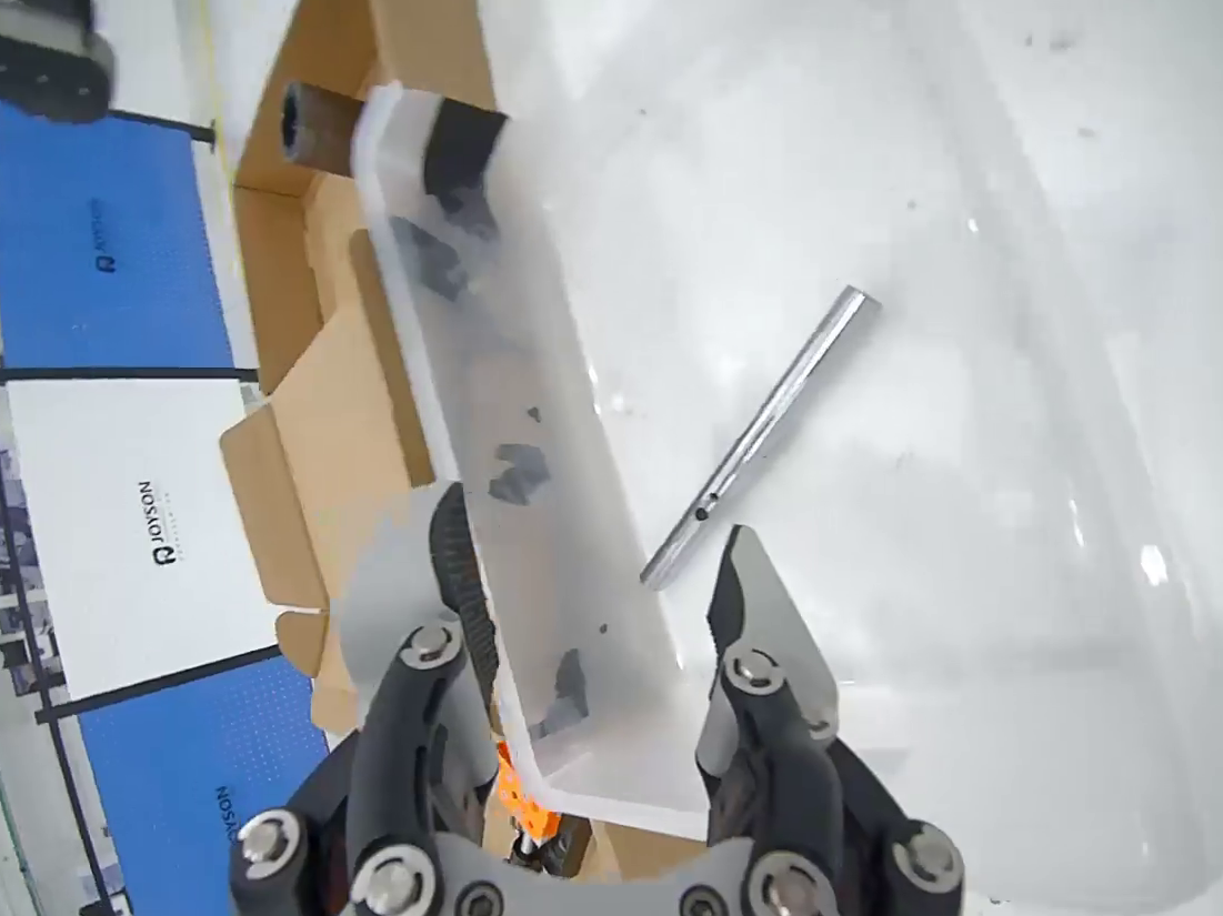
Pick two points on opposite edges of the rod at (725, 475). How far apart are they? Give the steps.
Physical span ≈ 15.2 cm
Edges: (645, 584), (861, 292)
Span in pixels = √((861 - 645)² + (584 - 292)²) = 363 px
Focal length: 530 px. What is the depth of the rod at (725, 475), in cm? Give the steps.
Depth = focal length × physical span / span in pixels = 530 × 15.2 / 363 = 22.2 cm
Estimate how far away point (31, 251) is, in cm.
208.1
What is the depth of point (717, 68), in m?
0.207
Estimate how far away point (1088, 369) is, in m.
0.145
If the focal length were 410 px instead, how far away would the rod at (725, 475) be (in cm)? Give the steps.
Depth = focal length × physical span / span in pixels = 410 × 15.2 / 363 = 17.2 cm
